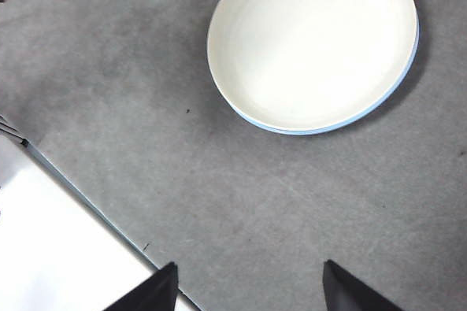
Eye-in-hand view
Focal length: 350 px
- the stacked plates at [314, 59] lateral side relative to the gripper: right
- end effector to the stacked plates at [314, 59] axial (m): 0.29
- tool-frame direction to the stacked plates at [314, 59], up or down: up
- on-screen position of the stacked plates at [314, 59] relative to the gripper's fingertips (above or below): above
